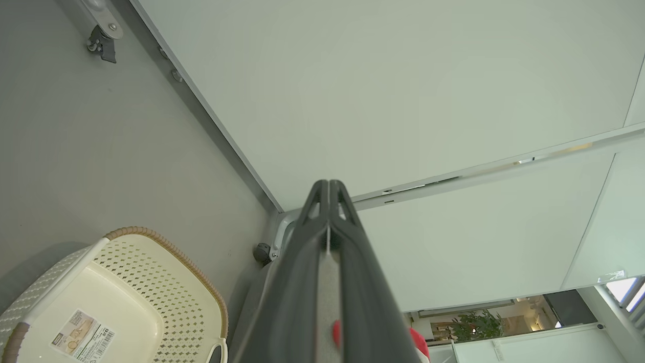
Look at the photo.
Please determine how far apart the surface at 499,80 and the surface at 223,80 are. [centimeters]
71.8
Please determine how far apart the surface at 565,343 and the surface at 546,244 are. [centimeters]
346.6
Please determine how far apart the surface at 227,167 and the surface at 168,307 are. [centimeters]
46.1
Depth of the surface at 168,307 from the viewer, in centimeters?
49.2
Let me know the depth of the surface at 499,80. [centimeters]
62.7
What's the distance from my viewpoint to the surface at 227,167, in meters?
0.842
